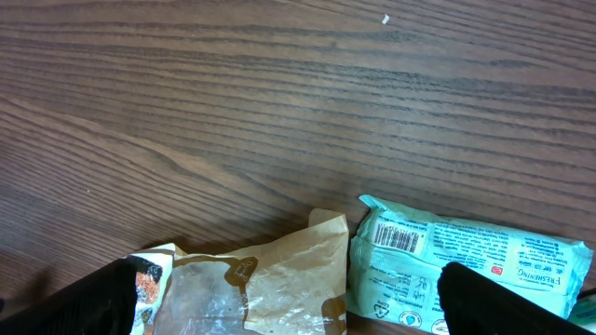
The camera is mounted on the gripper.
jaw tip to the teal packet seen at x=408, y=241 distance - 109 millimetres
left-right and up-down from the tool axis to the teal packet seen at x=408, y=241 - 67 millimetres to the right, 45 millimetres down
